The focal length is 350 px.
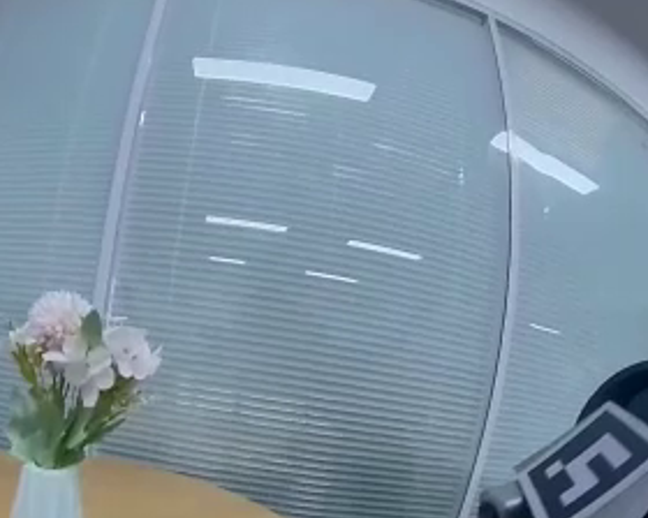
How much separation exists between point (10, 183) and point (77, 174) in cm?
21.7

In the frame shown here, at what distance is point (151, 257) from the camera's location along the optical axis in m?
0.828

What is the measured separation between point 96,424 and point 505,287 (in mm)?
1140

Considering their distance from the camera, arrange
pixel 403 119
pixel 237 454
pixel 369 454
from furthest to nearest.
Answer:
pixel 403 119
pixel 369 454
pixel 237 454

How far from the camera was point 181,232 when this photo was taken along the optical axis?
0.865 metres

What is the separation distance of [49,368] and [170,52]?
43.04 inches

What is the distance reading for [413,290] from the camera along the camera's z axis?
3.274 ft

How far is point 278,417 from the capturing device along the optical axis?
81.6cm

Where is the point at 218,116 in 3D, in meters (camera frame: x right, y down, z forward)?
(-0.266, -0.407, 0.973)

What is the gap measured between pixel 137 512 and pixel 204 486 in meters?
0.223

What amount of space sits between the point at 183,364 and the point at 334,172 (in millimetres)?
652

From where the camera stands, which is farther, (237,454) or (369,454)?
(369,454)

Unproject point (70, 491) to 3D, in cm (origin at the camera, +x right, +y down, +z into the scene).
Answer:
(-19.8, 18.2, 18.7)

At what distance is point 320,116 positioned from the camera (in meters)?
1.053

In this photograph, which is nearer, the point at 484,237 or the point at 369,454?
the point at 369,454

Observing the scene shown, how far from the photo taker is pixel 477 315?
3.418ft

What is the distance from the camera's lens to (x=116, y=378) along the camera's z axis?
0.739ft

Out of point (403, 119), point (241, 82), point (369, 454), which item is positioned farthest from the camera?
point (403, 119)

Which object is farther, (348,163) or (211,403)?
(348,163)

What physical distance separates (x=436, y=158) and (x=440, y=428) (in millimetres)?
769

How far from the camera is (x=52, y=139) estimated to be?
2.727 ft

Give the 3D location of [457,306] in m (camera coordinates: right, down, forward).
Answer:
(0.375, 0.118, 1.027)

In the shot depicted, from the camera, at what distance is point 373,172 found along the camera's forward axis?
1.051m
